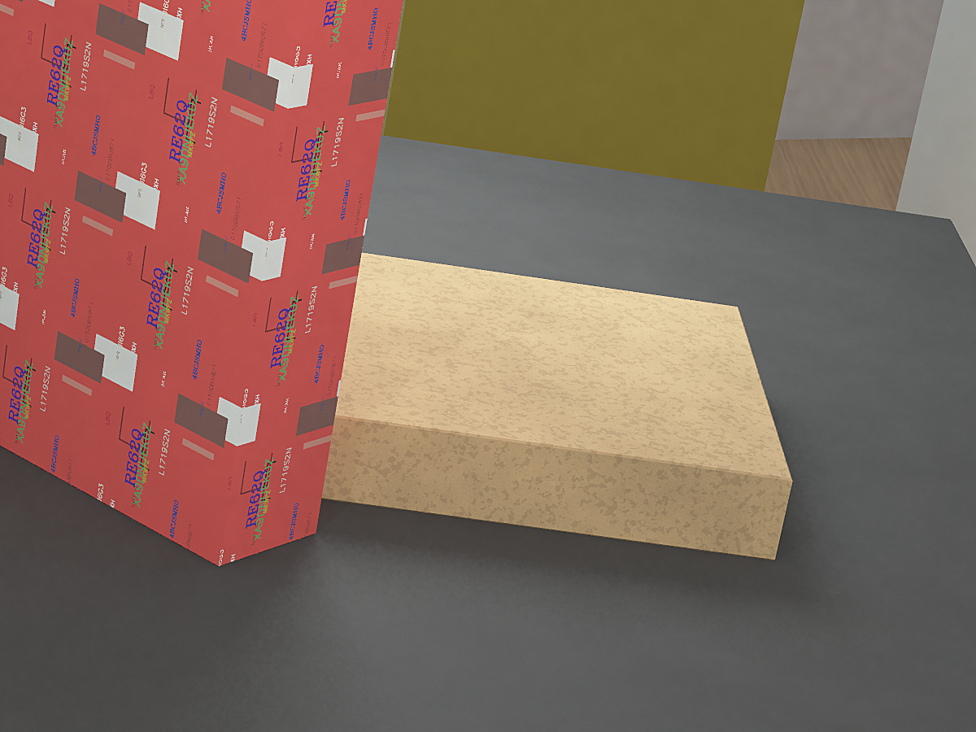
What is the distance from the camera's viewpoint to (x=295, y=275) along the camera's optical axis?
115.9 cm

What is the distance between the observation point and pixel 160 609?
1.149 m

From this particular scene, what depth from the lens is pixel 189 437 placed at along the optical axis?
1.185m

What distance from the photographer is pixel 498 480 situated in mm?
1260

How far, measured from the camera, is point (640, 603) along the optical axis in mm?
1221

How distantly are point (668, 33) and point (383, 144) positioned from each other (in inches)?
65.44

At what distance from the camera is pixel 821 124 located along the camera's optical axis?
186.83 inches

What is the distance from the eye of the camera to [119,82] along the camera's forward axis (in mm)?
1172

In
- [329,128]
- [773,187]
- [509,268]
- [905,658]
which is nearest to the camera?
[329,128]

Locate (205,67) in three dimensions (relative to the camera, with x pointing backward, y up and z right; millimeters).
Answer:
(-1143, 108, -103)

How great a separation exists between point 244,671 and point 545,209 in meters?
0.567

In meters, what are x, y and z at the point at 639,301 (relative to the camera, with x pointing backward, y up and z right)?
(-1.426, 0.029, 0.069)

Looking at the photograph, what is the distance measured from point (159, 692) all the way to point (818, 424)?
1.424 feet

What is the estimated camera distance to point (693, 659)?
118.5 centimetres

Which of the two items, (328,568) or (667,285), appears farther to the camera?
(667,285)

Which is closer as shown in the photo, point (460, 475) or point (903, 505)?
point (460, 475)

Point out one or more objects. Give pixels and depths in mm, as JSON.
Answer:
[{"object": "box", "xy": [555, 410], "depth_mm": 1290}]

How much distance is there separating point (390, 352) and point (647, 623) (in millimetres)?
184
